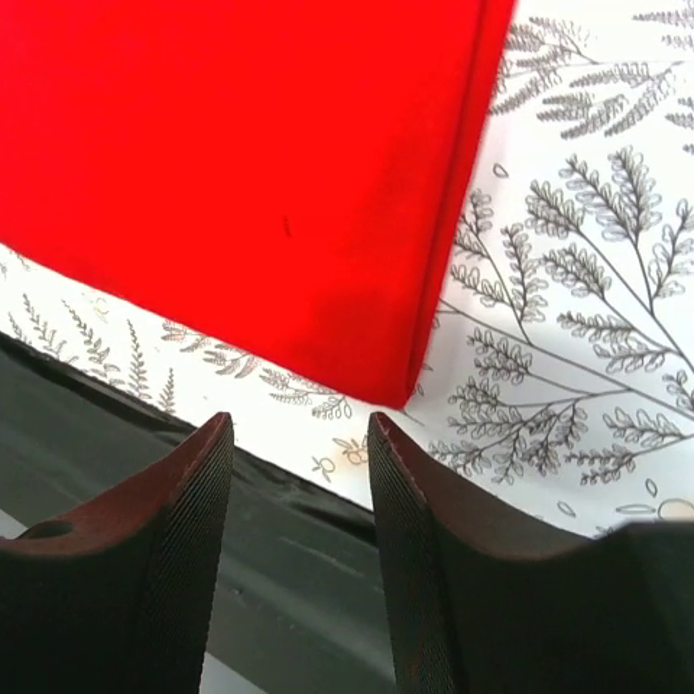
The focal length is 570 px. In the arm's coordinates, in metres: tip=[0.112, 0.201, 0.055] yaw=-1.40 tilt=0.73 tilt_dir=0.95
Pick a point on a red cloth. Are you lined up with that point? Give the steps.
Red cloth: pixel (247, 166)
Going straight down, the gripper lands at: (354, 383)
Offset right in the image ≈ -0.039 m
Offset up in the image ≈ 0.062 m
Image right, in the arm's axes = (cos(yaw), sin(yaw)) = (cos(-1.40), sin(-1.40)) = (0.170, -0.985)
Image up, in the arm's axes = (-sin(yaw), cos(yaw)) = (0.985, 0.170)
Move = offset right × image right + offset up × image up = -0.039 × (0.170, -0.985) + 0.062 × (0.985, 0.170) = (0.054, 0.049) m
Target = tip + move = (0.112, 0.201) + (0.054, 0.049) = (0.166, 0.250) m
Length of the move = √(0.054² + 0.049²) = 0.073 m
Lined up (within 0.02 m)? 0.073 ≥ 0.02, so no
